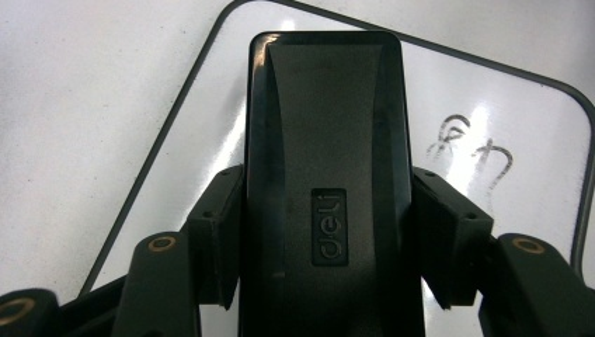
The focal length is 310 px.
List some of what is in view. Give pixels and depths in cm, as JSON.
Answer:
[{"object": "black eraser", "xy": [326, 153], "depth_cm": 8.1}]

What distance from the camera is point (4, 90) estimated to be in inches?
5.43

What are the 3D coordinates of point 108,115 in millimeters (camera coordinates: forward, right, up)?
(133, -83, 23)

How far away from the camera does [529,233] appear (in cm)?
11.0

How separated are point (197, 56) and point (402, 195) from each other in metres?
0.109

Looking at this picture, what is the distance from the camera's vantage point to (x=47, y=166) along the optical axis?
129 millimetres

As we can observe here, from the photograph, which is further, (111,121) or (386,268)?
(111,121)

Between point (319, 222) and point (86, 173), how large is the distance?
108mm

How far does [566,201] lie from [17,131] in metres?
0.226

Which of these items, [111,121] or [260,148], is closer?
[260,148]

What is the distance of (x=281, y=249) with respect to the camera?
0.247 feet

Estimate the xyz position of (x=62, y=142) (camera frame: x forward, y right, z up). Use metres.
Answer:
(0.131, -0.102, 0.011)

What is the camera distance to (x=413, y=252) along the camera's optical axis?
76mm

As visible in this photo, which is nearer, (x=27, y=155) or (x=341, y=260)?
(x=341, y=260)

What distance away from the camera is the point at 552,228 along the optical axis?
110mm

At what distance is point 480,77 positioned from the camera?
4.87 inches

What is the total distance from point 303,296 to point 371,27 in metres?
0.115

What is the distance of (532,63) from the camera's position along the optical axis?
128mm
